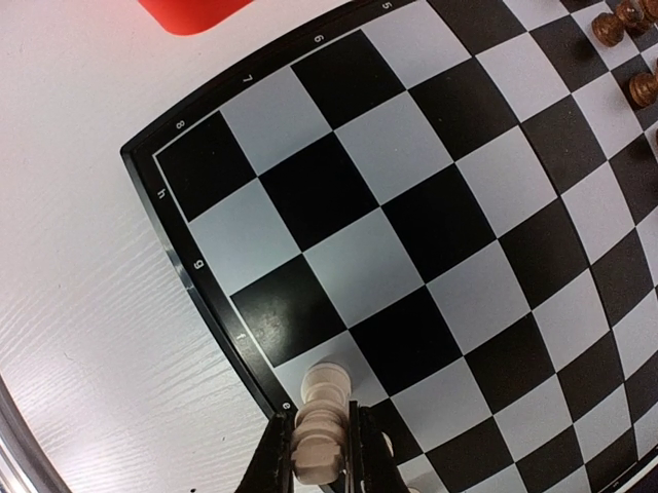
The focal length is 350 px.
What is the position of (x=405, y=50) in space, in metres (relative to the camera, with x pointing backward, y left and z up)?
(-0.117, -0.032, 0.074)

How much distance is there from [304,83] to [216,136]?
0.038m

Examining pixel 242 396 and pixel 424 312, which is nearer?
pixel 424 312

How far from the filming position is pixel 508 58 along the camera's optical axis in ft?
0.372

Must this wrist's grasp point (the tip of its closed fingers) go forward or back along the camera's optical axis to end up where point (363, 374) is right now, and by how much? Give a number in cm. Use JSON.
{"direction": "forward", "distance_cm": 3.0}

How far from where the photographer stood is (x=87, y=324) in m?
0.150

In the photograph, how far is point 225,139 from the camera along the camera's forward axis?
0.408ft

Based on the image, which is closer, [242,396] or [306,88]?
[306,88]

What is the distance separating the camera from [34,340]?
0.510ft

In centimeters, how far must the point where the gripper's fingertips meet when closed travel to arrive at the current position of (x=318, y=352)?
3.4

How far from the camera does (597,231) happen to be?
112 mm

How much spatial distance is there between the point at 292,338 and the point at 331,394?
0.091ft

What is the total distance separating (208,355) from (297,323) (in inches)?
1.97

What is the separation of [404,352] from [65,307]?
0.168 m

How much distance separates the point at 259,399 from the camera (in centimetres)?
12.7

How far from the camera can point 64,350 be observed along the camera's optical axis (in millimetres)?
153

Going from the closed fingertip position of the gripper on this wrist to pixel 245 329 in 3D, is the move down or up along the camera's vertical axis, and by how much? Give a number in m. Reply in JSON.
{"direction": "up", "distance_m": 0.022}

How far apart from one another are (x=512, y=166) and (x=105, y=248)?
17.9 centimetres

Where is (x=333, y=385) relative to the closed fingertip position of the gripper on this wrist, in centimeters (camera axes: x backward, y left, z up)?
(-1.5, -0.5, 0.7)

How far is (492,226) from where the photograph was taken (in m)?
0.117

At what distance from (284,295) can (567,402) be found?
0.128m

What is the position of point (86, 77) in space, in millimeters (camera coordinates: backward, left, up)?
(-146, 126, 91)

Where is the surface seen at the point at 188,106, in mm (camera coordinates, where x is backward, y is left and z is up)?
(-125, 52, 56)

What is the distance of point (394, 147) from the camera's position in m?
0.119
